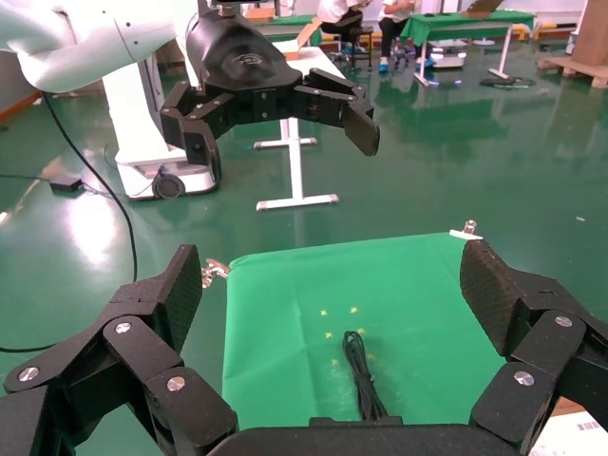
**Question:** At what distance from the camera does the spot at [599, 385] appear?
a. 7.2 in
b. 1.9 in
c. 3.7 in
**Answer:** c

**Question:** Is the spot at [264, 378] or is the spot at [100, 409] the farther one from the camera?
a. the spot at [264, 378]
b. the spot at [100, 409]
**Answer:** a

**Question:** How far does the camera sit from the spot at [0, 434]?
a. 1.5 in
b. 2.8 in
**Answer:** b

**Question:** Please report the distance between the lens and the spot at [438, 294].
a. 47.9 in
b. 67.7 in
c. 33.8 in
**Answer:** c

**Question:** I want to know how far the spot at [317, 325] is from the camera.
a. 66.6 in
b. 31.2 in
**Answer:** b

